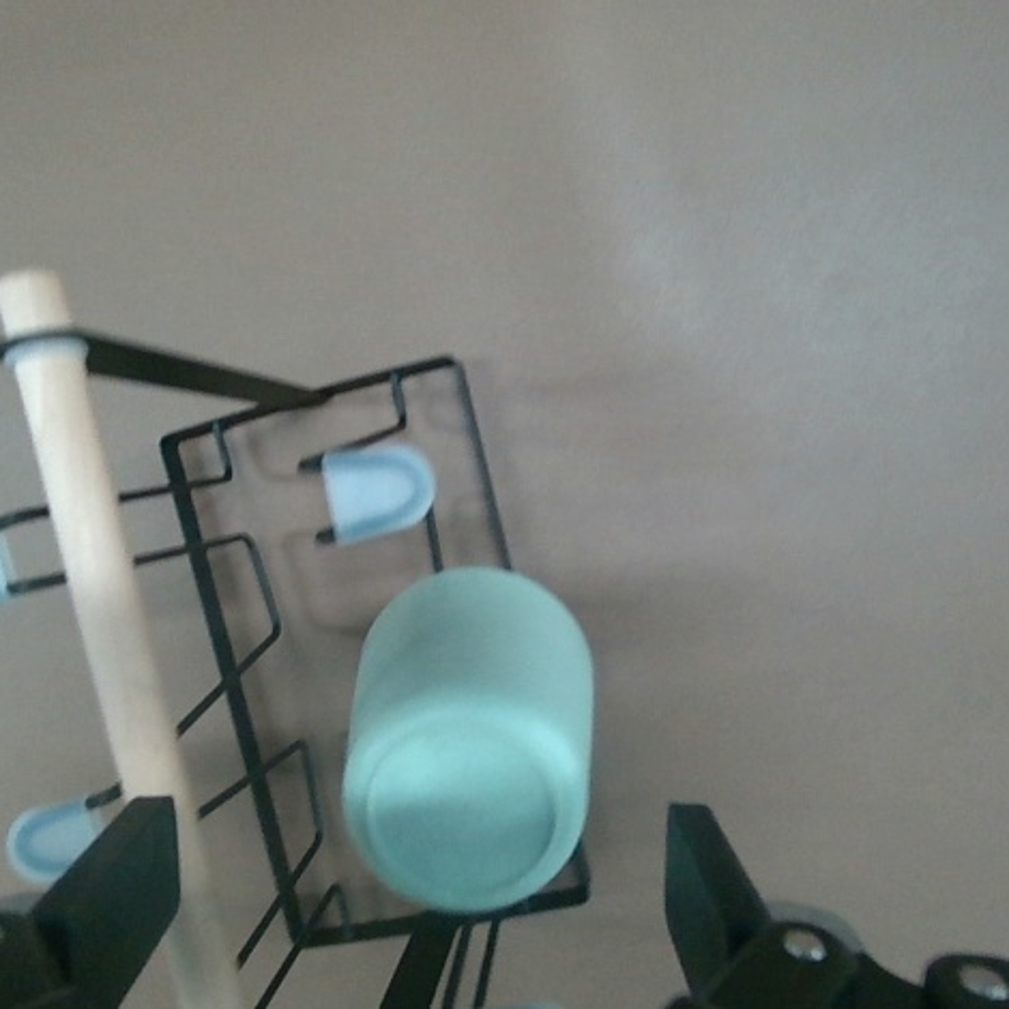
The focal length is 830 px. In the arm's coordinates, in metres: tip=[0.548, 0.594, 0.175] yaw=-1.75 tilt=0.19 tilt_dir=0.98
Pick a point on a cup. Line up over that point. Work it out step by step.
Cup: pixel (469, 741)
Spot straight below the gripper: (452, 780)
Gap right in the image ~ 0.003 m
Gap up in the image ~ 0.009 m
Image right, in the arm's axes = (cos(yaw), sin(yaw)) = (cos(-1.75), sin(-1.75)) = (-0.178, -0.984)
Image up, in the arm's axes = (-sin(yaw), cos(yaw)) = (0.984, -0.178)
Move = gap right * image right + gap up * image up = 0.003 * (-0.178, -0.984) + 0.009 * (0.984, -0.178) = (0.008, -0.005) m
Target = tip + move = (0.548, 0.594) + (0.008, -0.005) = (0.556, 0.589) m
Distance to move = sqrt(0.008**2 + (-0.005)**2) = 0.009 m
Already lined up (within 0.02 m)? 0.009 < 0.02, so yes
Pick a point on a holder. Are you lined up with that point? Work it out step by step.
Holder: pixel (207, 567)
Spot straight below the gripper: (452, 780)
Gap right in the image ~ -0.136 m
Gap up in the image ~ 0.032 m
Image right, in the arm's axes = (cos(yaw), sin(yaw)) = (cos(-1.75), sin(-1.75)) = (-0.178, -0.984)
Image up, in the arm's axes = (-sin(yaw), cos(yaw)) = (0.984, -0.178)
Move = gap right * image right + gap up * image up = -0.136 * (-0.178, -0.984) + 0.032 * (0.984, -0.178) = (0.056, 0.128) m
Target = tip + move = (0.548, 0.594) + (0.056, 0.128) = (0.604, 0.722) m
Distance to move = sqrt(0.056**2 + 0.128**2) = 0.140 m
Lined up (within 0.02 m)? 0.140 >= 0.02, so no
